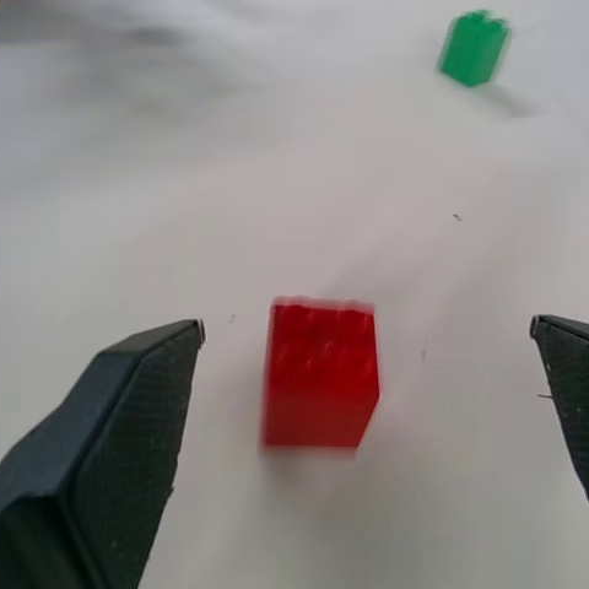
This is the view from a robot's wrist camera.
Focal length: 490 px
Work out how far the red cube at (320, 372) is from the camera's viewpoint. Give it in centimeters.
13.2 cm
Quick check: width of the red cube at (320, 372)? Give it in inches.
1.2 in
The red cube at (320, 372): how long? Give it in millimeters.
46 mm
